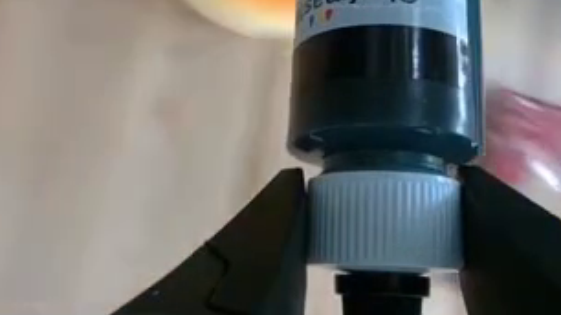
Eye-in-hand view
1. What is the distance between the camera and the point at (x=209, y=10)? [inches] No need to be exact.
8 inches.
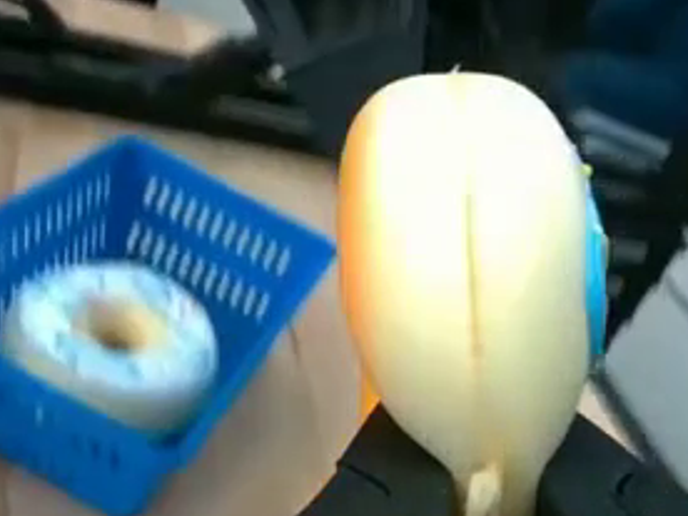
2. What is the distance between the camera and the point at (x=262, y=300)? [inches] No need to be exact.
15 inches.
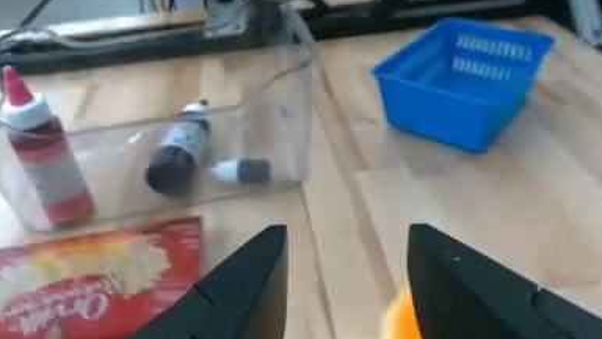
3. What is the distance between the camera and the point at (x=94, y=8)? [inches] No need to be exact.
133 inches.
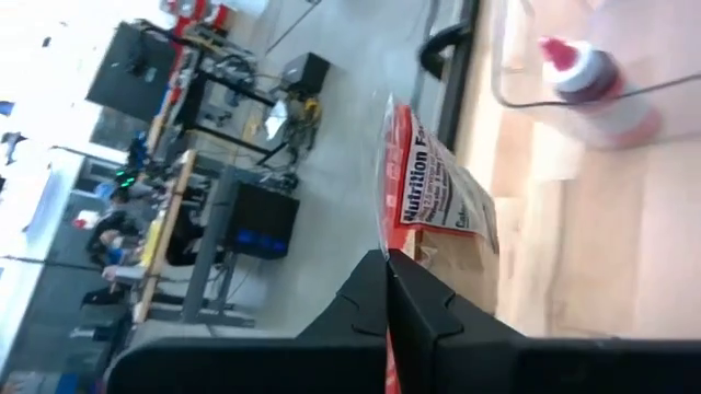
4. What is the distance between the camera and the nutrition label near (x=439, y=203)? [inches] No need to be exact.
5 inches.
